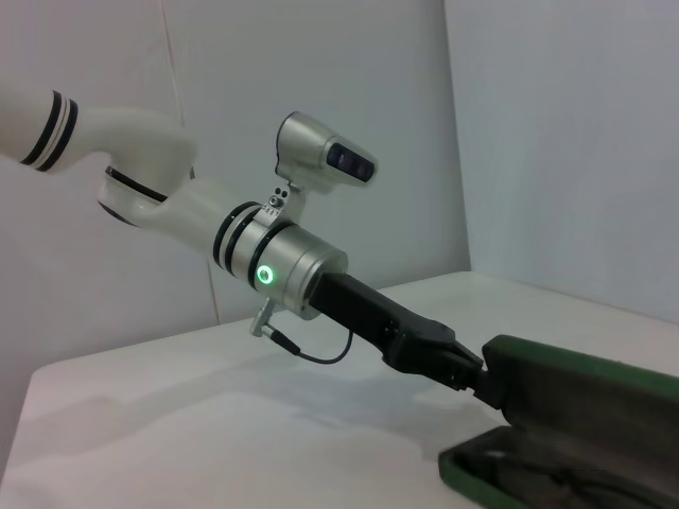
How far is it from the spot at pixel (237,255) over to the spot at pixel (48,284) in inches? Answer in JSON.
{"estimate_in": 13.8}
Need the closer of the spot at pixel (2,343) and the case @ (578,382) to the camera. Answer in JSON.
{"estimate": "case @ (578,382)"}
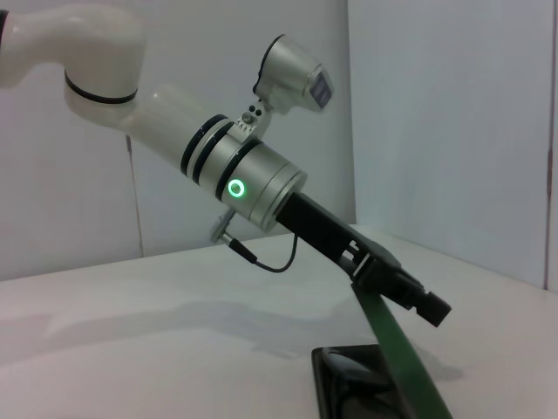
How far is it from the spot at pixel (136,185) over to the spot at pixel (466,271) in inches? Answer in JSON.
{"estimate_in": 17.8}
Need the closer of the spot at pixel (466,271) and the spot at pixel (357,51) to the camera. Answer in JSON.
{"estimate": "spot at pixel (466,271)"}
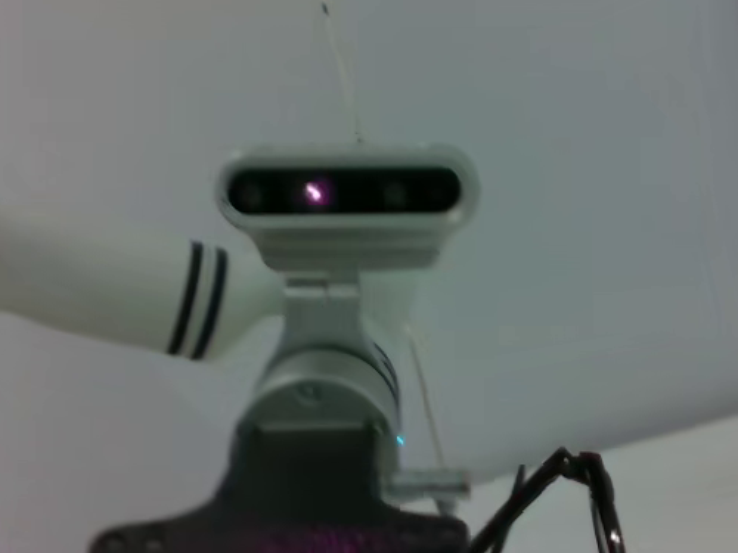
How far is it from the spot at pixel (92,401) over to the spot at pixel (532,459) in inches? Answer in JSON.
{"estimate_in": 14.4}
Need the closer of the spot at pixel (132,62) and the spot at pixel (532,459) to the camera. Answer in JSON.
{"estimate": "spot at pixel (132,62)"}
